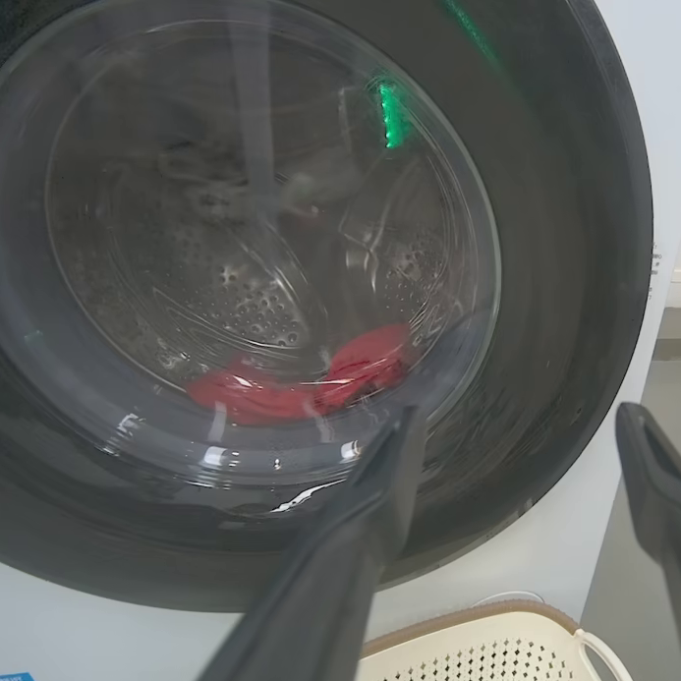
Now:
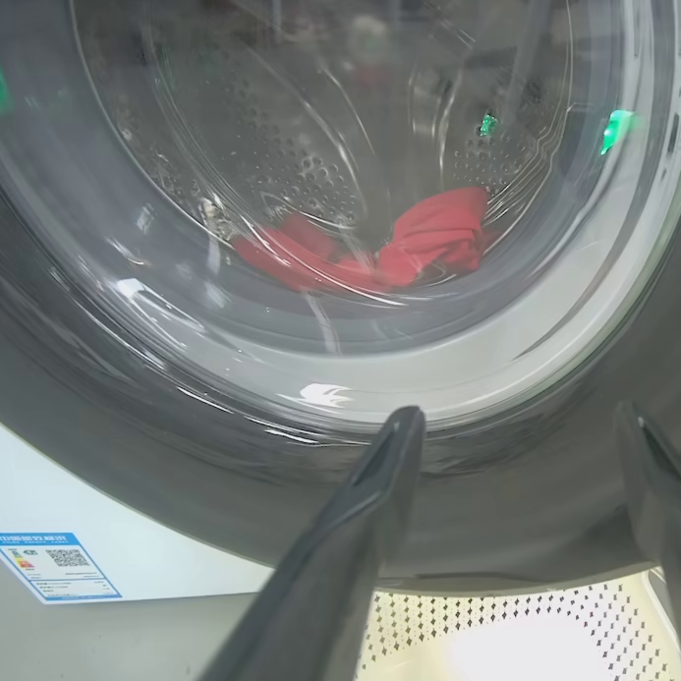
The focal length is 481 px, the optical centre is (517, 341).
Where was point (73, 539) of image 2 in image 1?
[28, 678]
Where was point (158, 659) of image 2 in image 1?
out of view
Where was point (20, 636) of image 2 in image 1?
out of view
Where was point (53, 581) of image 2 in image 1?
out of view
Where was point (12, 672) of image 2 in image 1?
out of view
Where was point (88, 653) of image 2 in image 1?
out of view
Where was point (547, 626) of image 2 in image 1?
out of view
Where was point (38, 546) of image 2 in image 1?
out of view
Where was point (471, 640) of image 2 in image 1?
out of view
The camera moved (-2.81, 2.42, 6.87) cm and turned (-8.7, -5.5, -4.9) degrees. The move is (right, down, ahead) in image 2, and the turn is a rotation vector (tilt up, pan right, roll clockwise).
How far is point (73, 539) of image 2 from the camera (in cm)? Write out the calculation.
Match in image 1: (28, 678)
Lens distortion: too large to triangulate
Estimated depth: about 37.7 cm
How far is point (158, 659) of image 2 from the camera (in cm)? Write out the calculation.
Match in image 1: out of view, so can't triangulate
Estimated depth: about 42.4 cm
